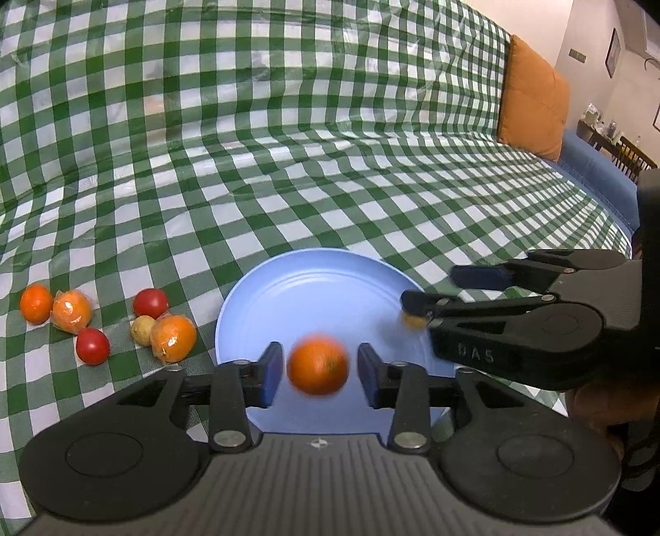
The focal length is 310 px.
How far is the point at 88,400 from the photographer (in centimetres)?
17.9

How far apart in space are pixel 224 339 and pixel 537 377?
0.677 ft

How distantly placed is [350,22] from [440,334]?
1.999ft

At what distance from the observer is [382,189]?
0.449 meters

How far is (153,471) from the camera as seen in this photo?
44 millimetres

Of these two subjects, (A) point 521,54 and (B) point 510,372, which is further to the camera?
(A) point 521,54

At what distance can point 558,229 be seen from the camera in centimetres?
53.7

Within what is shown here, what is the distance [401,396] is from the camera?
3.11 inches

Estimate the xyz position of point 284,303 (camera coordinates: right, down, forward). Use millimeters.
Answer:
(-34, 25, 278)

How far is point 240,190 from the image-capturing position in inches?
15.27

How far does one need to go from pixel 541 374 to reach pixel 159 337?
0.790 ft

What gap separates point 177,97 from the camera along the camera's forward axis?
388 millimetres

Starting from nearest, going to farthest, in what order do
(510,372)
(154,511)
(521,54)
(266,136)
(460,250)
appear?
1. (154,511)
2. (510,372)
3. (460,250)
4. (266,136)
5. (521,54)

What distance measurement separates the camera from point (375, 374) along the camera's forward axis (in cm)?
10.4

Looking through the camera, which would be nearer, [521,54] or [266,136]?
[266,136]

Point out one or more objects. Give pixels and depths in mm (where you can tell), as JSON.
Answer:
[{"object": "big orange", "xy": [317, 364], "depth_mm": 146}, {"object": "kiwi", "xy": [413, 320]}, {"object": "blue plate", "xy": [314, 289], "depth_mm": 295}, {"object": "green-and-white check cloth", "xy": [330, 198], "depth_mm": 411}, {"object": "orange cushion", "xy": [532, 103], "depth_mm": 772}, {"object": "small yellowish fruit", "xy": [142, 330], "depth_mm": 221}]

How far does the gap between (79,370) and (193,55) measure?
0.456 meters

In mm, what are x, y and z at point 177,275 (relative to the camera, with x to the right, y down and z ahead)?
(-146, 0, 285)
